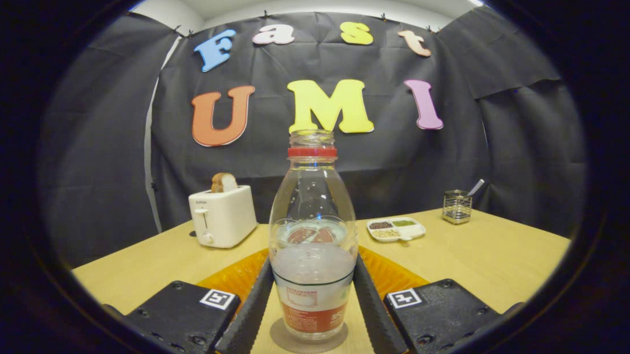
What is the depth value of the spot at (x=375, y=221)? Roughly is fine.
54 centimeters
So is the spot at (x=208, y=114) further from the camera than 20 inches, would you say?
yes
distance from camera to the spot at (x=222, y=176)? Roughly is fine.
49 centimeters
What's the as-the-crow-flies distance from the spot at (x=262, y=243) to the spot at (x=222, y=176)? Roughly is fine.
24 centimeters
